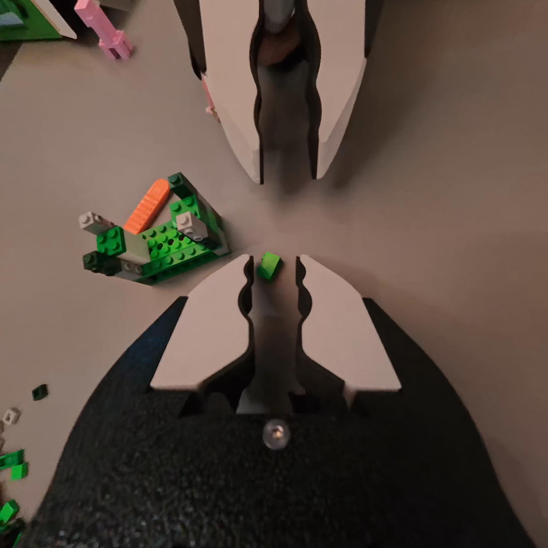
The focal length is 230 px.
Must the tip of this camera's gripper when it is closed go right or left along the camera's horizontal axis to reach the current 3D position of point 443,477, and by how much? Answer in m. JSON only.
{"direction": "right", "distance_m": 0.031}

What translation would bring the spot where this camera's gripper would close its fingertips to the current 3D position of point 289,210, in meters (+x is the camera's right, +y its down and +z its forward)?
(0.010, -0.034, 0.014)

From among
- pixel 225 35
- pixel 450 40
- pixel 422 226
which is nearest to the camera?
pixel 225 35

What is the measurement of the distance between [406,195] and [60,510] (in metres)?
0.184

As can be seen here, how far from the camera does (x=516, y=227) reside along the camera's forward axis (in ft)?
0.417

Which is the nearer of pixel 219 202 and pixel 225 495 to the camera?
pixel 225 495

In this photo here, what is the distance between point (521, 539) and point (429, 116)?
0.198 meters

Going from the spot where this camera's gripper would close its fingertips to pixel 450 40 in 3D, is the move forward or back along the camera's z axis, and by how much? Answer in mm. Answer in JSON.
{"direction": "forward", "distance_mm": 20}

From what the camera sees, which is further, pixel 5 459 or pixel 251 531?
pixel 5 459

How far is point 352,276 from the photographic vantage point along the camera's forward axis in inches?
5.47

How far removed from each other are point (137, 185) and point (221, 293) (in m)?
0.154

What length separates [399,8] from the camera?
17.9 cm

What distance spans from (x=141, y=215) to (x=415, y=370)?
192 millimetres

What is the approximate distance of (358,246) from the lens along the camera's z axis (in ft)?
0.468

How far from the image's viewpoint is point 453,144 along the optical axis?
0.478 feet

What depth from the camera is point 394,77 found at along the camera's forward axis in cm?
16.6

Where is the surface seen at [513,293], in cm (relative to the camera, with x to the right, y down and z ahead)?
(12.5, 1.0, 12.0)

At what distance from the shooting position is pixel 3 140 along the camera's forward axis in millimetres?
243

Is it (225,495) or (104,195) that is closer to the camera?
(225,495)

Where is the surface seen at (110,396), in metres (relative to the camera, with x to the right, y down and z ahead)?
(-0.042, 0.032, 0.060)

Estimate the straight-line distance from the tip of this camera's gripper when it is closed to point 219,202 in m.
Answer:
0.066

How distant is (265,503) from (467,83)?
24.0cm

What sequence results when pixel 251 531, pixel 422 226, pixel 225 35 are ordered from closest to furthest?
pixel 251 531 → pixel 225 35 → pixel 422 226

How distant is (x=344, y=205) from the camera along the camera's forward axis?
0.151 metres

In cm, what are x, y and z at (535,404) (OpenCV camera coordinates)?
(12.3, 6.1, 10.8)

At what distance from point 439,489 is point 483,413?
10.3 cm

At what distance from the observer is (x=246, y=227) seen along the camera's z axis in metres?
0.161
